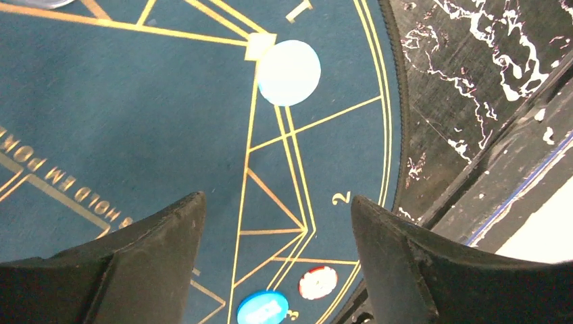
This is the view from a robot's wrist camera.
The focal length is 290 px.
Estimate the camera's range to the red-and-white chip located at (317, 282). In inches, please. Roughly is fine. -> I'd say 11 inches.
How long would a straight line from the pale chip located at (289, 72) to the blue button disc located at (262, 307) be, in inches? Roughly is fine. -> I get 9 inches.
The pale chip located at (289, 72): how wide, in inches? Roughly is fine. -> Somewhere near 2 inches.
